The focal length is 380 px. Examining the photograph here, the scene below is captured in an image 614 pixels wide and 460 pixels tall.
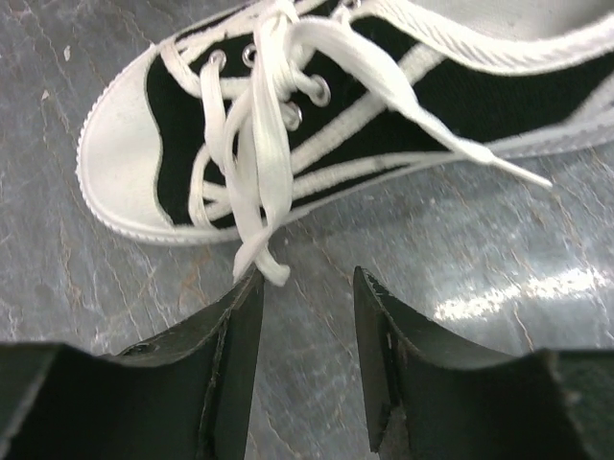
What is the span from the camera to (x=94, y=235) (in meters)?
0.206

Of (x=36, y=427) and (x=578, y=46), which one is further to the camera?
(x=578, y=46)

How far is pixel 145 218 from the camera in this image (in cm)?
15.5

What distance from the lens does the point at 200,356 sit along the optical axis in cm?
6.9

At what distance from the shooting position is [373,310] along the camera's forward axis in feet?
0.346

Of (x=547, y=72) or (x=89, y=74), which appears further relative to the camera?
(x=89, y=74)

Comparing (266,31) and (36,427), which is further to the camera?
(266,31)

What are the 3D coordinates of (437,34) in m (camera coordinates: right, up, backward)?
(0.030, 0.047, -0.089)

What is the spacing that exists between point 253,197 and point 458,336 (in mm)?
79

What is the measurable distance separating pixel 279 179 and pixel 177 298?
0.113m

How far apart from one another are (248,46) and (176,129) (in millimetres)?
44

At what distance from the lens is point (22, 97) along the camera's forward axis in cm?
21.8

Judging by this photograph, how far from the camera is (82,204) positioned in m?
0.208

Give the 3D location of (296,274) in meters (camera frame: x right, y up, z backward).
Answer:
(-0.008, -0.021, -0.181)

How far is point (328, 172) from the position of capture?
12.2cm

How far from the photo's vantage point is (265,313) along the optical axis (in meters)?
0.185

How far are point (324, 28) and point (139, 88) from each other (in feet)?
0.320
